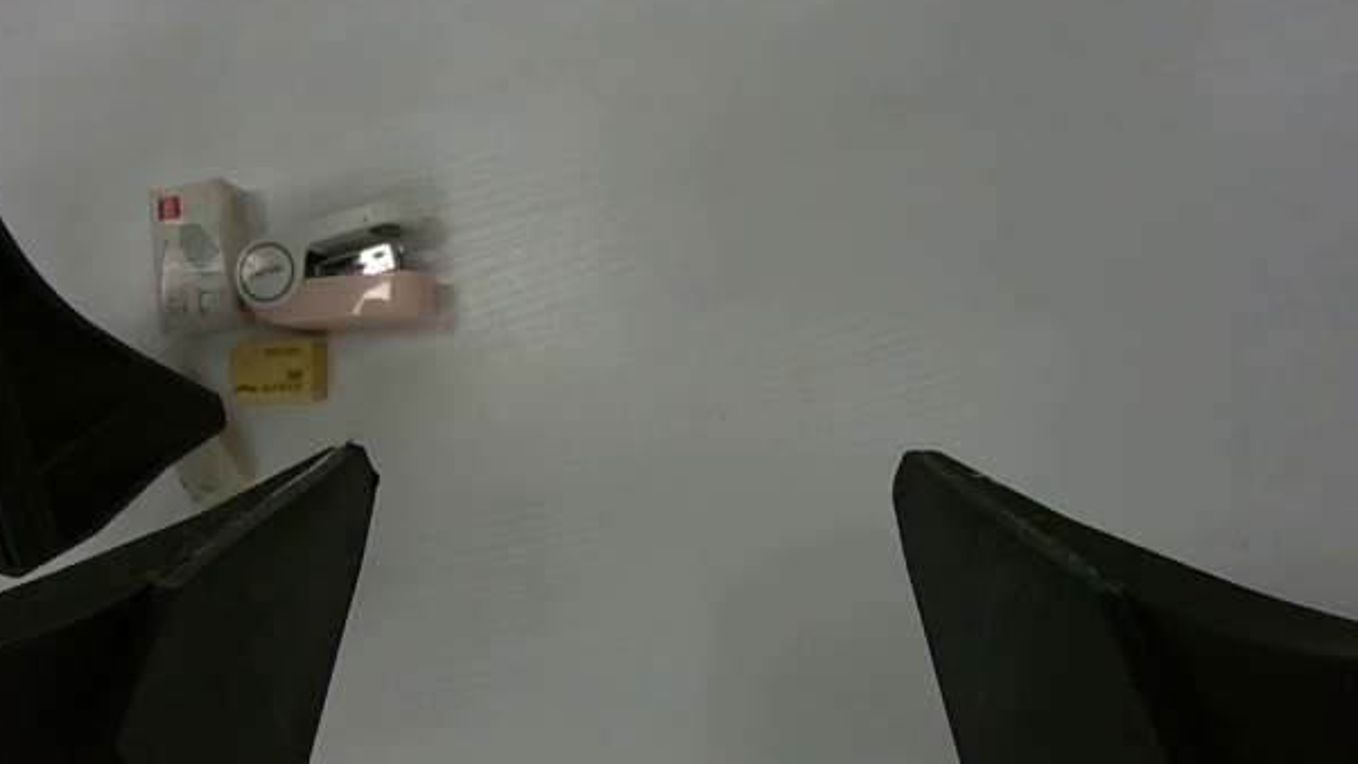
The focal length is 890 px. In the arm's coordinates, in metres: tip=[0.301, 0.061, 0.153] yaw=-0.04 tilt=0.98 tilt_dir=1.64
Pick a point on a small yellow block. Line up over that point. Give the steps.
Small yellow block: pixel (276, 371)
Going straight down, the gripper lands at: (705, 461)
Gap right in the image ≈ -0.150 m
Gap up in the image ≈ 0.032 m
Image right, in the arm's axes = (cos(yaw), sin(yaw)) = (cos(-0.04), sin(-0.04)) = (0.999, -0.040)
Image up, in the arm's axes = (-sin(yaw), cos(yaw)) = (0.040, 0.999)
Move = gap right × image right + gap up × image up = -0.150 × (0.999, -0.040) + 0.032 × (0.040, 0.999) = (-0.149, 0.038) m
Target = tip + move = (0.301, 0.061) + (-0.149, 0.038) = (0.152, 0.099) m
Length of the move = √((-0.149)² + 0.038²) = 0.154 m
Lined up before moving (within 0.02 m)? 0.154 ≥ 0.02, so no
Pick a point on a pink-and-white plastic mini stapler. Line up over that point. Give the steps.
Pink-and-white plastic mini stapler: pixel (335, 270)
Going straight down, the gripper lands at: (705, 461)
Gap right in the image ≈ -0.125 m
Gap up in the image ≈ 0.066 m
Image right, in the arm's axes = (cos(yaw), sin(yaw)) = (cos(-0.04), sin(-0.04)) = (0.999, -0.040)
Image up, in the arm's axes = (-sin(yaw), cos(yaw)) = (0.040, 0.999)
Move = gap right × image right + gap up × image up = -0.125 × (0.999, -0.040) + 0.066 × (0.040, 0.999) = (-0.122, 0.071) m
Target = tip + move = (0.301, 0.061) + (-0.122, 0.071) = (0.179, 0.132) m
Length of the move = √((-0.122)² + 0.071²) = 0.141 m
Lined up before moving (within 0.02 m)? 0.141 ≥ 0.02, so no
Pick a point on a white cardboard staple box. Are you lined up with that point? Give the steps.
White cardboard staple box: pixel (199, 222)
Going straight down, the gripper lands at: (705, 461)
Gap right in the image ≈ -0.182 m
Gap up in the image ≈ 0.087 m
Image right, in the arm's axes = (cos(yaw), sin(yaw)) = (cos(-0.04), sin(-0.04)) = (0.999, -0.040)
Image up, in the arm's axes = (-sin(yaw), cos(yaw)) = (0.040, 0.999)
Move = gap right × image right + gap up × image up = -0.182 × (0.999, -0.040) + 0.087 × (0.040, 0.999) = (-0.178, 0.094) m
Target = tip + move = (0.301, 0.061) + (-0.178, 0.094) = (0.123, 0.155) m
Length of the move = √((-0.178)² + 0.094²) = 0.201 m
Lined up (within 0.02 m)? 0.201 ≥ 0.02, so no
